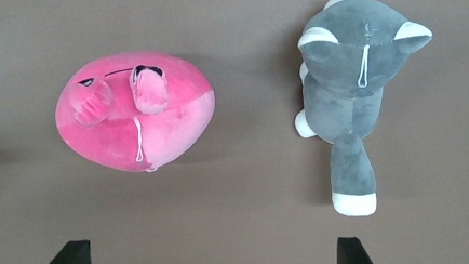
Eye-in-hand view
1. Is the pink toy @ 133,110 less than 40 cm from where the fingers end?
Yes
